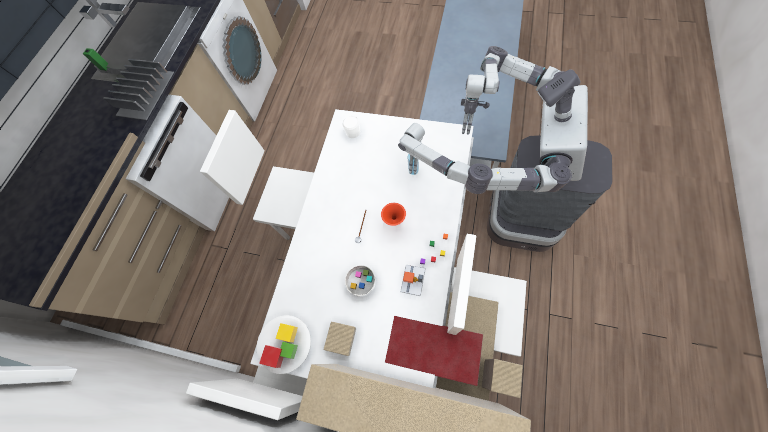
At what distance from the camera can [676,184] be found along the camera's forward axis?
2568 mm

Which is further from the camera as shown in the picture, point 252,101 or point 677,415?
point 252,101

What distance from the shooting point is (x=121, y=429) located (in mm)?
915

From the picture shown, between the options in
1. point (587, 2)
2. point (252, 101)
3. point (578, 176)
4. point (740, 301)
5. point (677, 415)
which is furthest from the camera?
point (587, 2)

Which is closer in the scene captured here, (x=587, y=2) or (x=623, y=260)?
(x=623, y=260)

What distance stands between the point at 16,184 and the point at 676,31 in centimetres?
506.4

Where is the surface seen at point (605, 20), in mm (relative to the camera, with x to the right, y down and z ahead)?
(2061, -1819, 3243)

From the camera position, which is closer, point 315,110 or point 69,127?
point 69,127

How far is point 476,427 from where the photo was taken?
1.132 meters

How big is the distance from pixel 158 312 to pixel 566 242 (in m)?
2.931

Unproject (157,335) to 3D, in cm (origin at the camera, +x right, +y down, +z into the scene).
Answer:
(-162.4, 85.7, 250.0)

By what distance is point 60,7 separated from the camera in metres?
2.091

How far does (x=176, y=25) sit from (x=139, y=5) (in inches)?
15.51

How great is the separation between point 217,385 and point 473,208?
1.979 meters

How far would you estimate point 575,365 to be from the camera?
217.8cm

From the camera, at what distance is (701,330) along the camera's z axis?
7.174 ft

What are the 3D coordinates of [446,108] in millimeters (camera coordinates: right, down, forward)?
(445, -766, 2483)

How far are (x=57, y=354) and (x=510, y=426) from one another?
1.971 meters

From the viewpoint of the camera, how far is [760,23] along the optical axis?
2539mm

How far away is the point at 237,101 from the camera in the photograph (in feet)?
9.597

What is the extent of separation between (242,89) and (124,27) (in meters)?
0.828

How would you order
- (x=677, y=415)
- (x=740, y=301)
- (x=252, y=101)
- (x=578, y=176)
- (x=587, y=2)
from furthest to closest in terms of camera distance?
1. (x=587, y=2)
2. (x=252, y=101)
3. (x=740, y=301)
4. (x=677, y=415)
5. (x=578, y=176)

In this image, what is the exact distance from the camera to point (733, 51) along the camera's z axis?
2756mm
